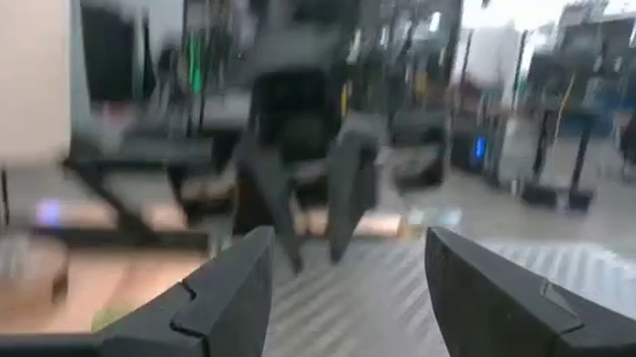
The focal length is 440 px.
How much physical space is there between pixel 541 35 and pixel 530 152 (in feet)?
4.105

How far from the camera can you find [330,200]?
10.14 inches

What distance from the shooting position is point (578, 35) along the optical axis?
4.600m

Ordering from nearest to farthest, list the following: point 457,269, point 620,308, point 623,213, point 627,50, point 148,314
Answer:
point 148,314, point 457,269, point 620,308, point 623,213, point 627,50

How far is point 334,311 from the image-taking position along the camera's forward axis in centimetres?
53.1

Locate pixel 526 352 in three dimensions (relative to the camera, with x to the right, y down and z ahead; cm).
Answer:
(3.2, 2.7, 6.9)

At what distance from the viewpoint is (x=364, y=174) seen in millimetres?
279

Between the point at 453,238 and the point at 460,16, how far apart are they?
523.3cm

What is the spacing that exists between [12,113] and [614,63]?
5575 millimetres

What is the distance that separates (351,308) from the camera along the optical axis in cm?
54.2

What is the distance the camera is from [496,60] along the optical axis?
4788 mm

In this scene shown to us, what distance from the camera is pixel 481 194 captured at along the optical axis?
167.34 inches

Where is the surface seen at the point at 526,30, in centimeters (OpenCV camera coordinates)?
(224.2, -159.3, 467.7)

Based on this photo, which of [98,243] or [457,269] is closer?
[457,269]

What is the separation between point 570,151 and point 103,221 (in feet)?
16.055

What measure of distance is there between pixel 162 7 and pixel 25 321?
4328 mm

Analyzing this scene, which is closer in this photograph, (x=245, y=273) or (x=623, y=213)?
(x=245, y=273)

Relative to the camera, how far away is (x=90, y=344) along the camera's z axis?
3.5 cm

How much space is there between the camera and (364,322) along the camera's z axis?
515 millimetres

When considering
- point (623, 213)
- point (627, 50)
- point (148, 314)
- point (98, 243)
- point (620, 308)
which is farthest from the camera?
point (627, 50)

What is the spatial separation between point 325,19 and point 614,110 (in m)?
5.529

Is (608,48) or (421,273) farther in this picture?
(608,48)

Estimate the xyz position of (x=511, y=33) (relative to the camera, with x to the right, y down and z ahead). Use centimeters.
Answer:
(210.5, -158.2, 473.4)
